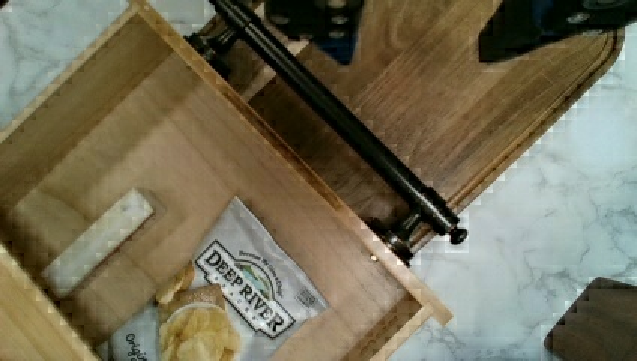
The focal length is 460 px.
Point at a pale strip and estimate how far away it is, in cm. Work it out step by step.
Pixel: (98, 241)
Edges: (50, 287), (145, 195)
Span in the image = √((145 − 50)² + (287 − 195)²) = 132 px
True span ≈ 11.5 cm
Distance = focal length × true span / span in the image = 460 × 11.5 / 132 = 40.1 cm
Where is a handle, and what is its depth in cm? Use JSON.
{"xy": [338, 121], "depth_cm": 39.1}
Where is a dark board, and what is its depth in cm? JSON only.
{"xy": [466, 98], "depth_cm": 45.3}
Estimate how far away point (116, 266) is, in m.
0.449
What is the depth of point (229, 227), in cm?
42.5
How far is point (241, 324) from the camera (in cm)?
40.0
